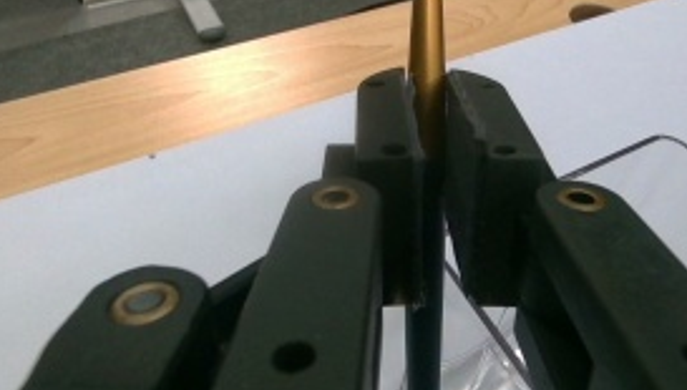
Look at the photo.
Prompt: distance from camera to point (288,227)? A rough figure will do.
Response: around 3 in

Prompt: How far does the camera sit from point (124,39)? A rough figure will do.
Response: around 57 in

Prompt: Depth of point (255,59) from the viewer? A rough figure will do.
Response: around 15 in

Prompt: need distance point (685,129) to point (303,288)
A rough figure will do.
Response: around 13 in

